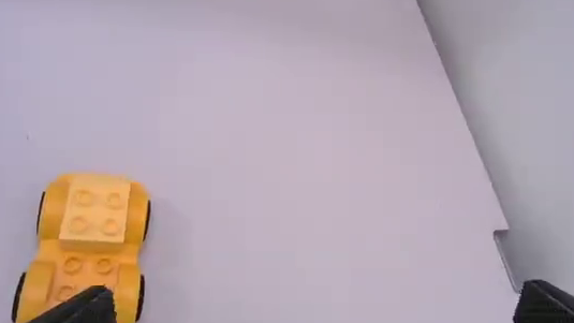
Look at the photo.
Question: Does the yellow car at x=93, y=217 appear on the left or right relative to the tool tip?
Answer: Left.

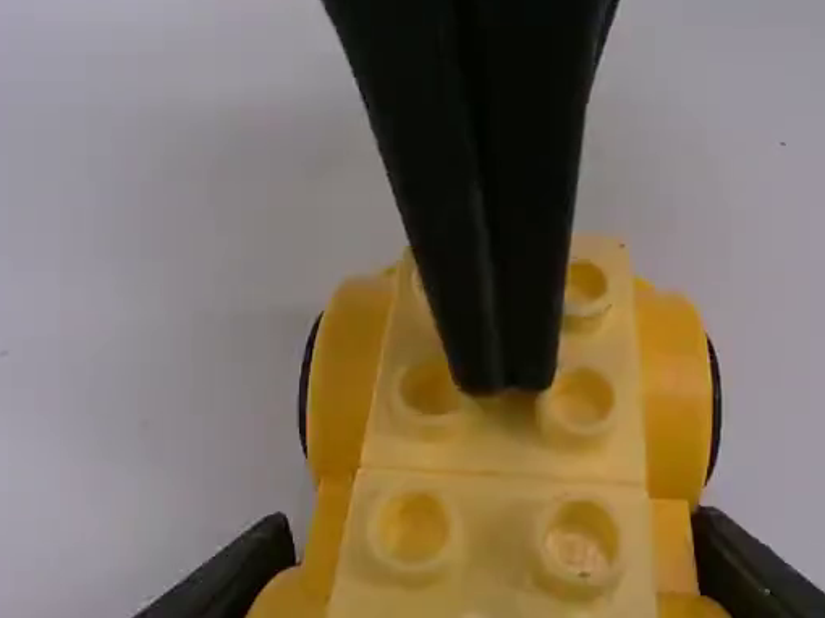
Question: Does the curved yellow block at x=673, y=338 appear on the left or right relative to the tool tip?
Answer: Right.

